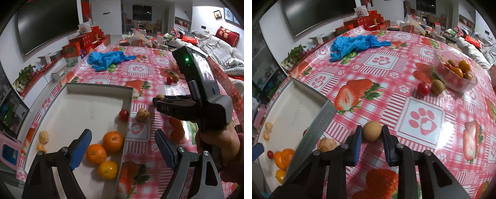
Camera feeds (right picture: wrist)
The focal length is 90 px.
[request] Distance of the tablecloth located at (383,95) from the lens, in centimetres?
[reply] 16.2 cm
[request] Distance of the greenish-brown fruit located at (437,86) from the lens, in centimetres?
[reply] 13.4 cm
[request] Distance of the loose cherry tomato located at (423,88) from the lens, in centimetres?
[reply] 13.9 cm
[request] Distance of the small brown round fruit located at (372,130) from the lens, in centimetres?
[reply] 10.9 cm
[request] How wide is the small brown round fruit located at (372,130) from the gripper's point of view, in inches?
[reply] 0.9 in
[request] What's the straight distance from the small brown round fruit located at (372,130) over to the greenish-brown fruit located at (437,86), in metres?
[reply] 0.135 m
